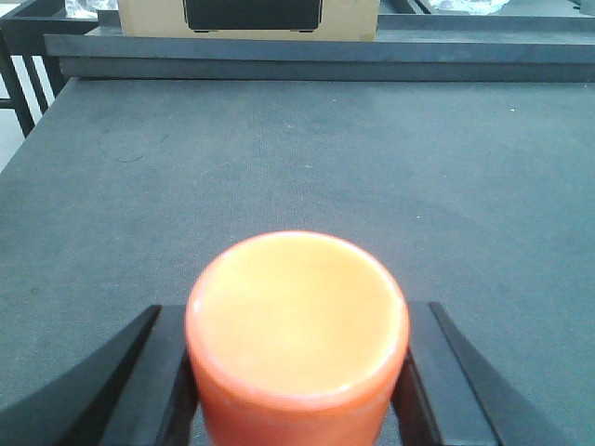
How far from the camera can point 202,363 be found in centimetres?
8.8

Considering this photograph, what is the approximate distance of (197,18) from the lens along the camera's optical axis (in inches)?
32.55

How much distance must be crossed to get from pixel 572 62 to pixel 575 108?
0.386 feet

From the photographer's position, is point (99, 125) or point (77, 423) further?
point (99, 125)

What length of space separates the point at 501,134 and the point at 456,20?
1.470 feet

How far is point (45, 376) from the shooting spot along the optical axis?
407mm

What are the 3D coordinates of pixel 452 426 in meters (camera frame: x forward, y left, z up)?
(0.074, -0.026, -0.035)

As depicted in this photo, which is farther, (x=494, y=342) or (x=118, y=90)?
(x=118, y=90)

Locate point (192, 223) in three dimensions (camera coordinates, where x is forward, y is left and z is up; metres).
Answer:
(0.565, 0.117, -0.024)

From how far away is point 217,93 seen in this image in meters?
0.840

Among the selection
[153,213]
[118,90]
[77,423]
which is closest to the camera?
[77,423]

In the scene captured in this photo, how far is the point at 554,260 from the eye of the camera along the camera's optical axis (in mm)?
538

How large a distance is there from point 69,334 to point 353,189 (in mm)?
380

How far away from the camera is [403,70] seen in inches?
34.84

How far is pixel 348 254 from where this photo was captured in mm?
109

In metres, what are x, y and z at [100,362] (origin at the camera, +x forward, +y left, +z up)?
(0.088, 0.035, -0.030)

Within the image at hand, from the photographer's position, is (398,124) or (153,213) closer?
(153,213)

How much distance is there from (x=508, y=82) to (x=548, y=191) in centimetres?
35.3

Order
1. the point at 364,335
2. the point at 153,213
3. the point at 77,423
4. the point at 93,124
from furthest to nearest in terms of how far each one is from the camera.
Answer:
the point at 93,124 > the point at 153,213 > the point at 364,335 > the point at 77,423

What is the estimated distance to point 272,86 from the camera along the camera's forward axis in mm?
866

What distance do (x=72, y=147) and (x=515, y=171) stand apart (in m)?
0.653

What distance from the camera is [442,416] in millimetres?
77

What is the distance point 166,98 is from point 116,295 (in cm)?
44.2
